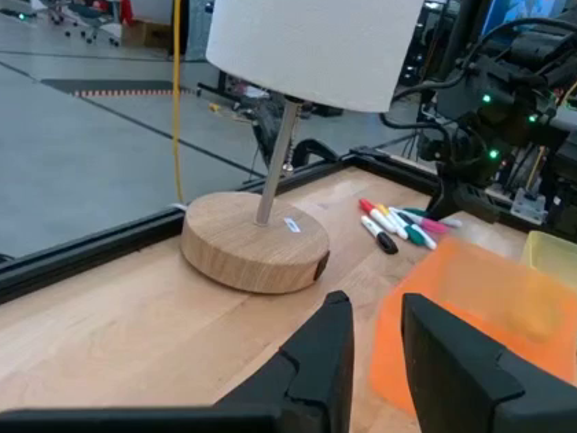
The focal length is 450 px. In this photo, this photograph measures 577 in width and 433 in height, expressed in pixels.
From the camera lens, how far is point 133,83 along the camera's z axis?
4.30 metres

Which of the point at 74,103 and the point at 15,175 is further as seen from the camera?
the point at 74,103

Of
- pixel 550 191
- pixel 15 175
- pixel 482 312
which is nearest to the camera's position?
pixel 482 312

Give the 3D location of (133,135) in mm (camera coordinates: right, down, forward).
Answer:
(-1021, -537, 3094)

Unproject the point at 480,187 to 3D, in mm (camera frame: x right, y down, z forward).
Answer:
(252, -38, 563)

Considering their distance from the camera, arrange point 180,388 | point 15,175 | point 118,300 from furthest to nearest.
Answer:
point 15,175, point 118,300, point 180,388

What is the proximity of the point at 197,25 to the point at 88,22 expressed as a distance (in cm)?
118.9

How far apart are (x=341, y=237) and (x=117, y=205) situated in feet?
6.10

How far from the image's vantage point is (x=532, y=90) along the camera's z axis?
489mm

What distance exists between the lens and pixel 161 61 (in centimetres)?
537.9

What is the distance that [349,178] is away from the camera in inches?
29.37

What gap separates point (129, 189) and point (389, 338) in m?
2.25

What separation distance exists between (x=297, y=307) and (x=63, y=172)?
7.587 feet

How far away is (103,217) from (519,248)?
1835 mm

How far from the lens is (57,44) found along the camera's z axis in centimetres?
492.1

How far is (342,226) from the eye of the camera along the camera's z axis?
1.848 feet

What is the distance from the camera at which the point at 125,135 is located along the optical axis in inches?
120.49

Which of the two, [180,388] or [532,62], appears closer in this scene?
[180,388]

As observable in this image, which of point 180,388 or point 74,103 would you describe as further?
point 74,103

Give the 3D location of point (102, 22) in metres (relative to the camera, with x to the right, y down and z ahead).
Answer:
(-2.059, -2.158, 5.230)

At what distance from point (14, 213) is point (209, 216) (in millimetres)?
1845

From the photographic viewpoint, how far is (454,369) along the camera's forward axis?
6.8 cm

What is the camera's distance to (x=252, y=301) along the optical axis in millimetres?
387
